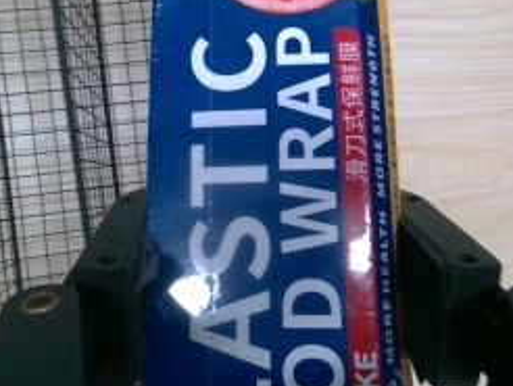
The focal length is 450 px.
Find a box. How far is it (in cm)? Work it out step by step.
Position in the image: (278, 364)
Edges: (149, 191), (397, 191)
Size in pixels = 397 - 149 = 248 px
True size ~ 4.7 cm
Depth = focal length * true size / size in pixels = 450 * 4.7 / 248 = 8.5 cm
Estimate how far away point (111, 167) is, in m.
0.318
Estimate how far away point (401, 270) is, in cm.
8.4
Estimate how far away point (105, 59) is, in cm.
31.6
